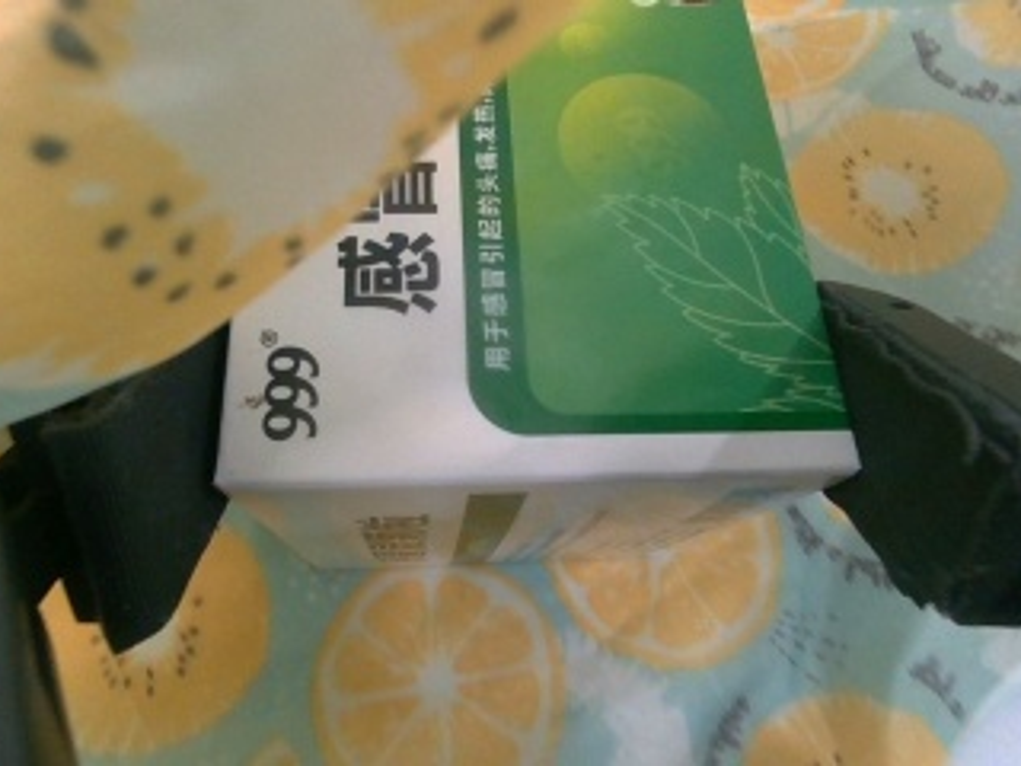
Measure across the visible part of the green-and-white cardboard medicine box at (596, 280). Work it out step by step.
Real span ~ 6.7 cm
Edge pixels: (228, 373), (800, 230)
Span in pixels = sqrt((800 - 228)**2 + (373 - 230)**2) = 590 px
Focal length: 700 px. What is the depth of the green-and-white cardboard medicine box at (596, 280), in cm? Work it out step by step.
Distance from the camera = focal length * real span / span in pixels = 700 * 6.7 / 590 = 7.9 cm
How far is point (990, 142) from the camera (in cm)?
17.3
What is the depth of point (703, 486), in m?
0.078
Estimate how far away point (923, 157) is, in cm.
17.8
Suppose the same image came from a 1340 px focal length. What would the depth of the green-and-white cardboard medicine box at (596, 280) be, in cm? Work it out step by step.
Distance from the camera = focal length * real span / span in pixels = 1340 * 6.7 / 590 = 15.2 cm
